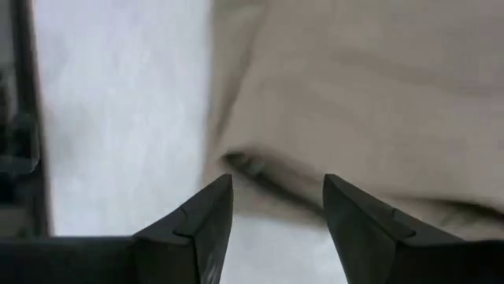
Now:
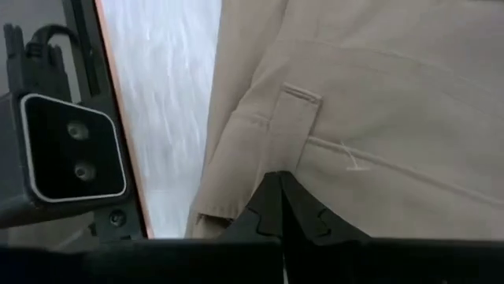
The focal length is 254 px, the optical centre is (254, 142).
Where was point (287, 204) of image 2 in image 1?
on the gripper
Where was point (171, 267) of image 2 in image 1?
on the gripper
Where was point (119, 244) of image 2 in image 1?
on the gripper
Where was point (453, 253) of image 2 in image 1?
on the gripper
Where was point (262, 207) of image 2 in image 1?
on the gripper
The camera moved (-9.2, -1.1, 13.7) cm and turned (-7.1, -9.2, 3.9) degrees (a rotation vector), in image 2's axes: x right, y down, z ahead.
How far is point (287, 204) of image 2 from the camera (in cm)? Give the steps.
In image 1: it moves with the camera, so can't triangulate
Depth ≈ 8.1 cm
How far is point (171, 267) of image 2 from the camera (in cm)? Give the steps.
In image 1: it moves with the camera, so can't triangulate
Depth ≈ 3.5 cm
